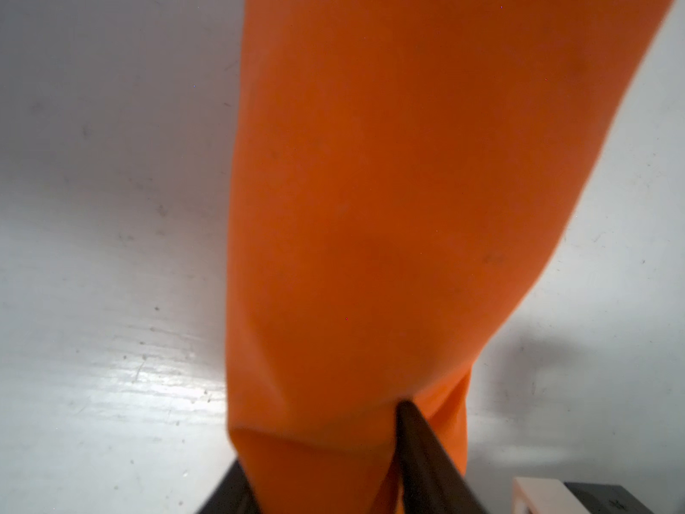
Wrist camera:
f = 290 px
### distance from camera to the point at x=486, y=358 in cm?
16.7 centimetres

### Tell me the distance between the camera and the point at x=78, y=243. (Unit: cm)
9.9 centimetres

### At what distance from the camera does the point at x=610, y=446 appear in cm?
21.9 centimetres

### Quick sanity check: the point at x=169, y=437 more than 8 centimetres out from the camera? True or false?
True

### Find the distance between the point at x=22, y=168 and the camera. (Unit: cm)
9.2 centimetres

